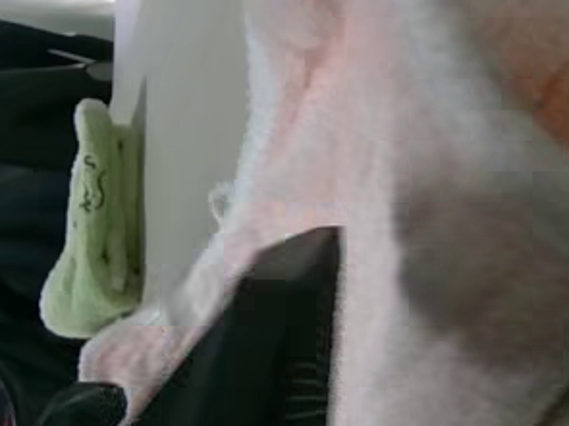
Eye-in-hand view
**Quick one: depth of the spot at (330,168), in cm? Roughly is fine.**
Looks like 15 cm.

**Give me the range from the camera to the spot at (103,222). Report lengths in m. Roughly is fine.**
Its depth is about 0.55 m.

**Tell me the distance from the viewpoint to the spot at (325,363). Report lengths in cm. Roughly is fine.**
8 cm from the camera.

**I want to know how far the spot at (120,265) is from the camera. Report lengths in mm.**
Maybe 545 mm.

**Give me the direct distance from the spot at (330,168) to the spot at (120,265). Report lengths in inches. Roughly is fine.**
About 16 in apart.

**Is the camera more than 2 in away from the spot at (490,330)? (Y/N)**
Y

